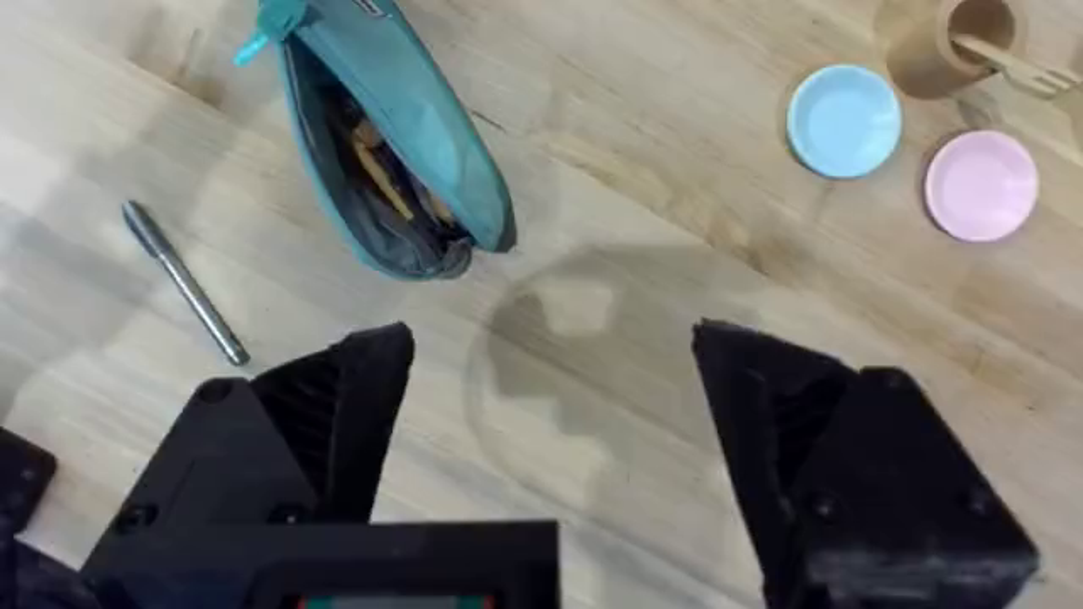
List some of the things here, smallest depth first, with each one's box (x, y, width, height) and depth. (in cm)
wooden fork: [953, 34, 130, 66], 35.6 cm
brown wooden cup: [887, 0, 138, 100], 41.2 cm
teal pencil case: [237, 0, 279, 279], 42.8 cm
light blue round dish: [787, 64, 117, 115], 44.0 cm
pink round dish: [926, 130, 113, 112], 44.5 cm
silver pen: [122, 201, 127, 164], 44.6 cm

